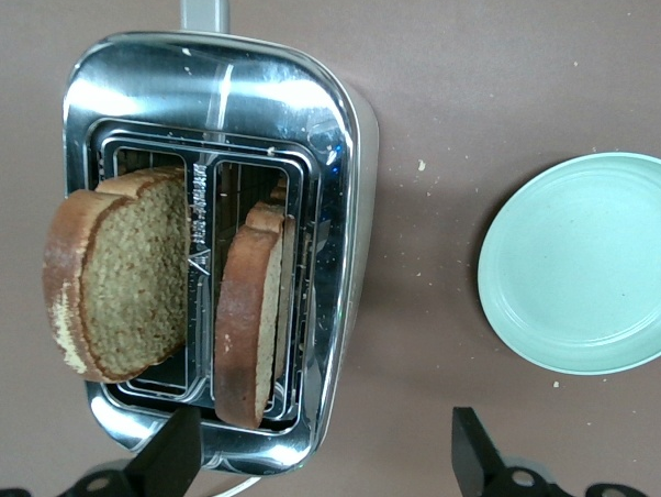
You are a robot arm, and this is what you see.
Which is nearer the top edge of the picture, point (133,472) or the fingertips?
the fingertips
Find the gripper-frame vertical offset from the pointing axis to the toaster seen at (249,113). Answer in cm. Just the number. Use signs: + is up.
12
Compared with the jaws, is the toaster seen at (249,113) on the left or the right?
left
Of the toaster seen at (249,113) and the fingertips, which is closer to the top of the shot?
the toaster seen at (249,113)
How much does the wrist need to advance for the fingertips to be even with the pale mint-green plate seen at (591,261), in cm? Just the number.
22
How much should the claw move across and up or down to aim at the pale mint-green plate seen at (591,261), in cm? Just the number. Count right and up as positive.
22, 4
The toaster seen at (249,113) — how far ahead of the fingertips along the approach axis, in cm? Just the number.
4
